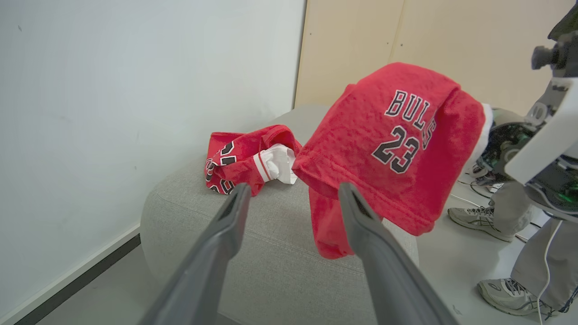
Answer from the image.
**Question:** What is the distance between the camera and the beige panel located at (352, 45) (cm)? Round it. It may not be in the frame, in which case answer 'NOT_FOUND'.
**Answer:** 132 cm.

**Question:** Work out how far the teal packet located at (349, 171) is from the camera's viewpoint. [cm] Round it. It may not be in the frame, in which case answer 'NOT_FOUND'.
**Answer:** NOT_FOUND

